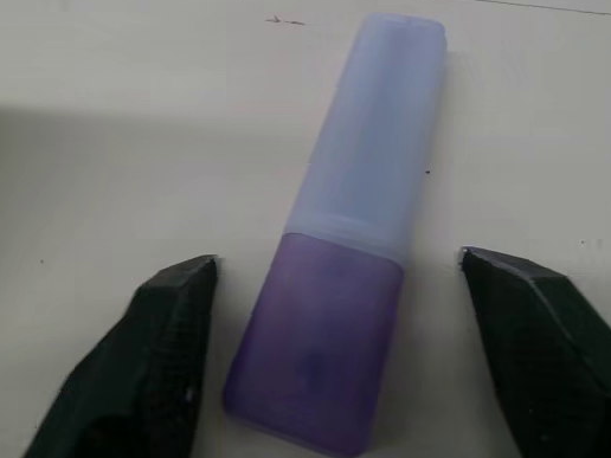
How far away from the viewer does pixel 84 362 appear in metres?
0.06

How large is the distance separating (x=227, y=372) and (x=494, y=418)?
1.99 inches

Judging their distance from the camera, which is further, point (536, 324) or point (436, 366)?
point (436, 366)

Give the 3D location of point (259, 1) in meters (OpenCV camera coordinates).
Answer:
(-0.016, -0.078, 0.159)

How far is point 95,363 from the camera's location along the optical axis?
0.209 ft

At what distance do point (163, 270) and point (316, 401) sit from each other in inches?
1.38

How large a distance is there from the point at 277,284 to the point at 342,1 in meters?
0.12

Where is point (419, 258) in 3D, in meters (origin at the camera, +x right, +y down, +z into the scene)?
(0.025, 0.007, 0.105)

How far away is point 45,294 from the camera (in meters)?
0.10

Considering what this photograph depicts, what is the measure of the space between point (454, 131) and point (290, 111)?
1.76 inches

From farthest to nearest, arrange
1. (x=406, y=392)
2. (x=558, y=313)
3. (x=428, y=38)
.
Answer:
(x=428, y=38), (x=406, y=392), (x=558, y=313)

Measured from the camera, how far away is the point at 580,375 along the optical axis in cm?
6.3

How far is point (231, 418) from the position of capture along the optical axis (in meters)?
0.09

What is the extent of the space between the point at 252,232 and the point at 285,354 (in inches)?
1.32

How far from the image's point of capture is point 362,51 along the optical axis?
12.4cm

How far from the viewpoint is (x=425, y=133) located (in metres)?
0.11

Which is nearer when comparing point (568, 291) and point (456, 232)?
point (568, 291)

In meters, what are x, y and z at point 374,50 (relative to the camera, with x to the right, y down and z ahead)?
(0.018, -0.047, 0.122)

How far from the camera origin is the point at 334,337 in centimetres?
8.3

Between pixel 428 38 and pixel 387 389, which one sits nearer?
pixel 387 389

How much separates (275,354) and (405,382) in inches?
1.07

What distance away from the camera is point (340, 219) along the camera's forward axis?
0.09 metres

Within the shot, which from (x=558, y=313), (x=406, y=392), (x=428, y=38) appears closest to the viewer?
(x=558, y=313)
